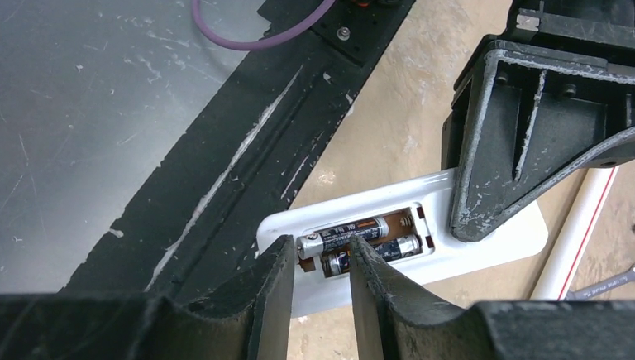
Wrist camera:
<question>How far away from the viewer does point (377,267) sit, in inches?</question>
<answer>That's 4.0 in.</answer>
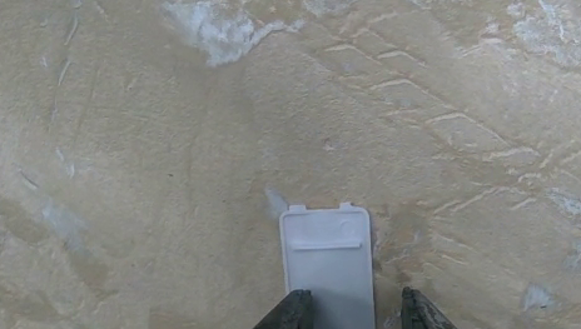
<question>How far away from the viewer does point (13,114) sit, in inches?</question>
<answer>That's 6.1 in.</answer>
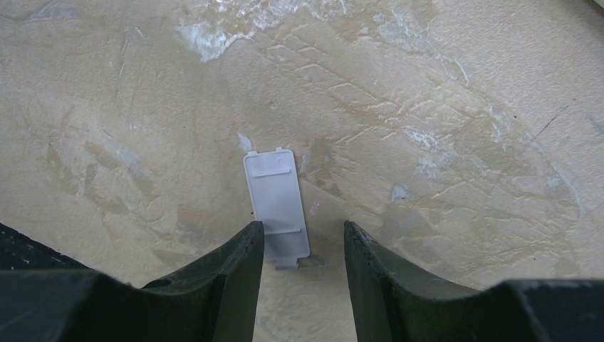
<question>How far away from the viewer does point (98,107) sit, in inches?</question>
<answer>That's 5.8 in.</answer>
